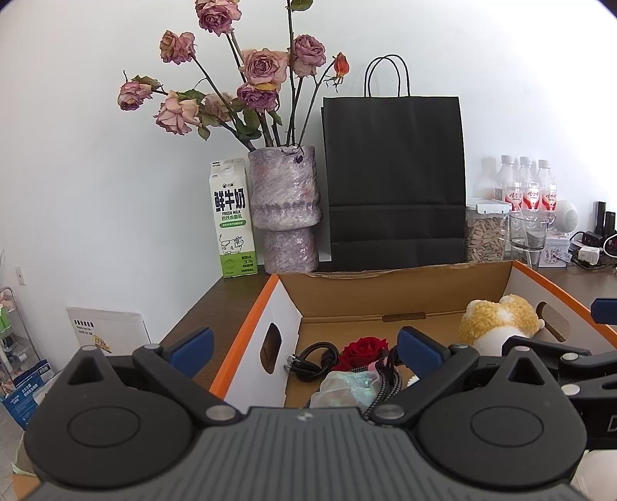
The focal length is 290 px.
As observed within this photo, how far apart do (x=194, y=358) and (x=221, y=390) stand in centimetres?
6.0

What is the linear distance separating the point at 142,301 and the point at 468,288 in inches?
31.93

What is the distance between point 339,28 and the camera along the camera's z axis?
483 millimetres

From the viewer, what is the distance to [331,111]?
1.510ft

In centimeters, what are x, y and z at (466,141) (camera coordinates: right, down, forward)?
(35.5, -25.7, 52.8)

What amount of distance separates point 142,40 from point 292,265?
73.8 cm

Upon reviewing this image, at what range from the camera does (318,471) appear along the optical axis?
41mm

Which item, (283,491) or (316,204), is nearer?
(283,491)

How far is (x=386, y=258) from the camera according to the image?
51.1 centimetres

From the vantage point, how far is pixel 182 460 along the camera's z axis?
4.0 cm

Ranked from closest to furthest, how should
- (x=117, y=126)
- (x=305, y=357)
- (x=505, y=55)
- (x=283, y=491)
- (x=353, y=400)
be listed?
(x=283, y=491) → (x=353, y=400) → (x=305, y=357) → (x=505, y=55) → (x=117, y=126)

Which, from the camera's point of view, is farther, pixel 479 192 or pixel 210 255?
pixel 210 255

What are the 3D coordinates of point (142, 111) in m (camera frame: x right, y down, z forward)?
(-0.418, -0.375, 0.583)

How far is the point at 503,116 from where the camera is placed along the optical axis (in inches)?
19.38

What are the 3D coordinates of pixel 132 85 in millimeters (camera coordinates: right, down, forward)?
(-301, -300, 367)

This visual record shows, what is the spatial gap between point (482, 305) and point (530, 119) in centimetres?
58.2

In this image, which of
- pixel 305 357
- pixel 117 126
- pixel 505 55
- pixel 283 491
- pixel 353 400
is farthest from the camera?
pixel 117 126

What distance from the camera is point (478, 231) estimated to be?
47.8cm

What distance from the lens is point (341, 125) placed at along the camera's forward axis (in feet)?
1.53

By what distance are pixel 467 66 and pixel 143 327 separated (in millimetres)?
1129

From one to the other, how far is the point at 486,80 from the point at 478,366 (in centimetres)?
69.3

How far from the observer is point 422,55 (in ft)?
1.58
